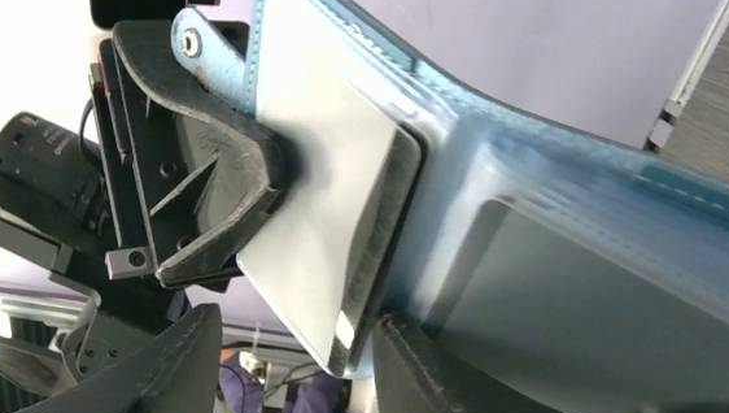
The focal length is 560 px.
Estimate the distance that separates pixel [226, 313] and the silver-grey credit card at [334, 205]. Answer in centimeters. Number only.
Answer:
61.8
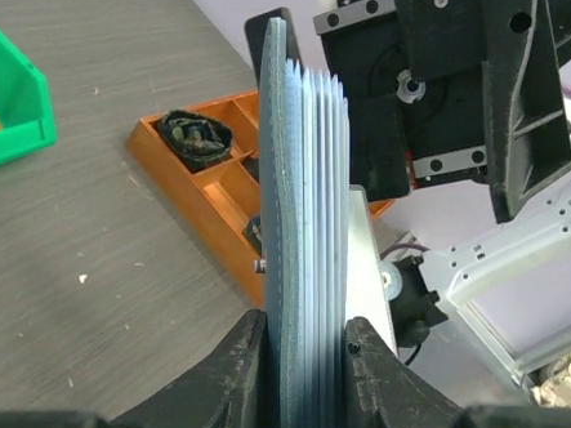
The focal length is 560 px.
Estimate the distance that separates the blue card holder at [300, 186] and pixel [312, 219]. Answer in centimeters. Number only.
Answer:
0.8
